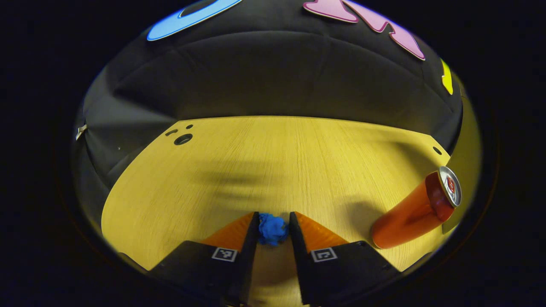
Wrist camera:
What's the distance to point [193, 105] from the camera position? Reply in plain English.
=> Roughly 31.7 cm.
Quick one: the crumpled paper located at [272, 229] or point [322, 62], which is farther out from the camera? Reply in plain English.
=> Point [322, 62], by depth.
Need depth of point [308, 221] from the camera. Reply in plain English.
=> Depth: 11.2 cm.
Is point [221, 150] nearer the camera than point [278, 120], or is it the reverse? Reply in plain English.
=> Point [221, 150] is nearer the lens.
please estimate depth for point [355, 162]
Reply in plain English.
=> The depth is 21.8 cm.
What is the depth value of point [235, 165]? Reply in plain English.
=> Roughly 21.8 cm.
